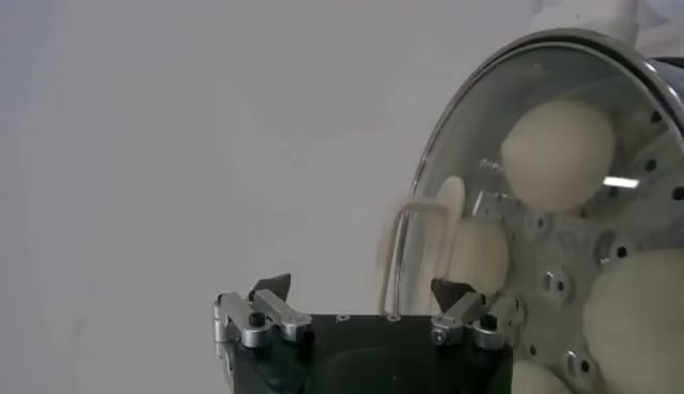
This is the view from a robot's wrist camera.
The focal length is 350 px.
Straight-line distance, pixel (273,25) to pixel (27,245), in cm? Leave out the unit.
47.3
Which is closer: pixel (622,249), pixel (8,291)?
pixel (622,249)
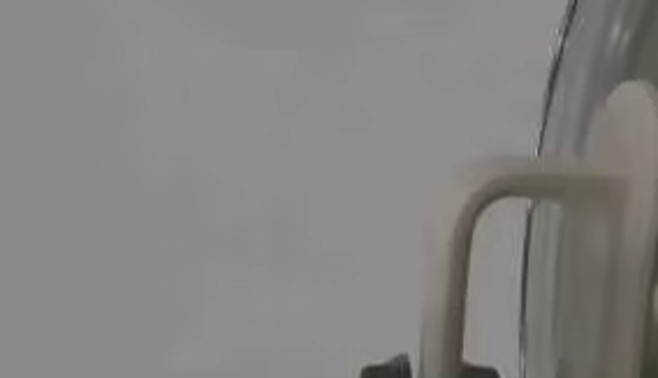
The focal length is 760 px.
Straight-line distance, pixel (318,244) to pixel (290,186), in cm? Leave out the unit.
4.1
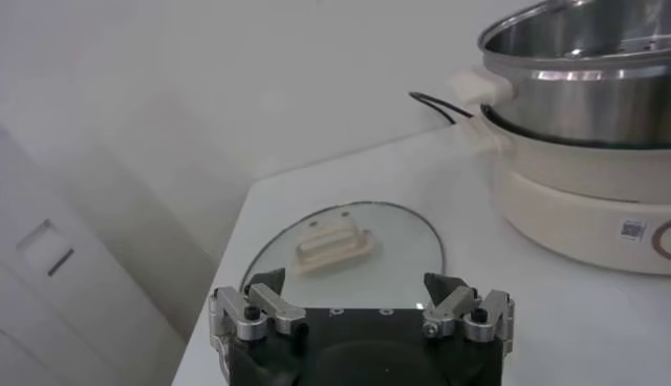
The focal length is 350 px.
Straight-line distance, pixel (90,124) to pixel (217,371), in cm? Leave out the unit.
58.7
